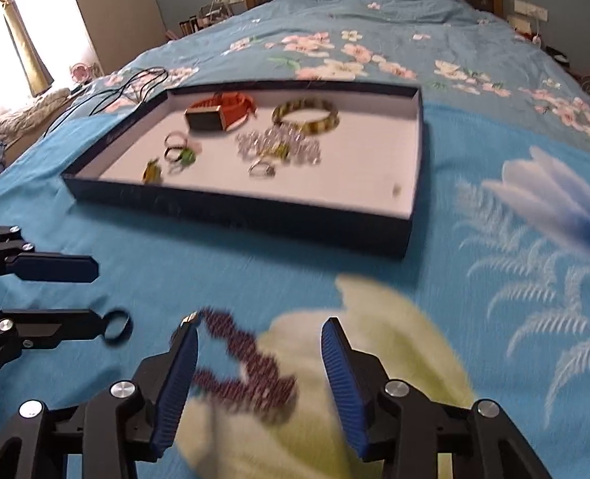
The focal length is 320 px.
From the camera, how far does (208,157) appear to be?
0.265 meters

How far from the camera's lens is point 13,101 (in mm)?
1558

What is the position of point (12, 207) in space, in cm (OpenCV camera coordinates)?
(-34.1, -4.3, 27.8)

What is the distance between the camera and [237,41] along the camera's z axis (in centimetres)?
86.5

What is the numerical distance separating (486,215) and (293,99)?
0.711 ft

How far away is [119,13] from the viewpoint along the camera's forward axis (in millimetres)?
1824

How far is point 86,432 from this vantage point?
5.1 centimetres

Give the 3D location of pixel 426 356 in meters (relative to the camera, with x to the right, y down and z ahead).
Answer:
(0.060, 0.051, 0.129)

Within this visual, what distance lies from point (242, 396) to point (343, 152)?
190 mm

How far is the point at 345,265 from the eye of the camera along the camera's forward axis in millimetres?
171

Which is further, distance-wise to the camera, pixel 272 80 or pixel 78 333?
pixel 272 80

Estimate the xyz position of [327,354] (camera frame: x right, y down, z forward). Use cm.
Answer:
(1.3, 4.3, 11.4)

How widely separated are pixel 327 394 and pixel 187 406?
63mm

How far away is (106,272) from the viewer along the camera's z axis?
0.188 m

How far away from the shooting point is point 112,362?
142 mm

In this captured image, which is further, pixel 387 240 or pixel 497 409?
pixel 387 240

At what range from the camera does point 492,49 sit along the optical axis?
2.527ft

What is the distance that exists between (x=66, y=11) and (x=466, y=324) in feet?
9.338

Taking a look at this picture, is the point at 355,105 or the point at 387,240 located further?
the point at 355,105

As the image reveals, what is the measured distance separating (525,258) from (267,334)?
0.156m

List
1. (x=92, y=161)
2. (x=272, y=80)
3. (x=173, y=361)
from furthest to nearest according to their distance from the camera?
(x=272, y=80)
(x=92, y=161)
(x=173, y=361)

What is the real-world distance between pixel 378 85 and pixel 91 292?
294 millimetres

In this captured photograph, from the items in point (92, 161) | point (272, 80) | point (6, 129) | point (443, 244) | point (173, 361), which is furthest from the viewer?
point (6, 129)
